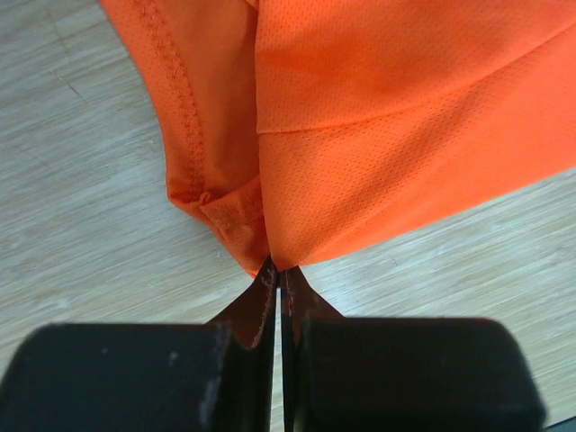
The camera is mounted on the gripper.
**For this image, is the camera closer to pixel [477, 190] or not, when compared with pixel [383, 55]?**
No

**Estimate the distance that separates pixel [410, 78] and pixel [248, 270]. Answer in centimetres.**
It's about 9.3 centimetres.

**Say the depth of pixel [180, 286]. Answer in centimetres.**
Estimated at 15.5 centimetres.

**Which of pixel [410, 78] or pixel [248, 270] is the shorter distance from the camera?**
pixel [410, 78]

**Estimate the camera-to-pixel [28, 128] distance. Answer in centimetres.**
10.7 centimetres.

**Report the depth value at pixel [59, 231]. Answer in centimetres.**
Roughly 12.9 centimetres.

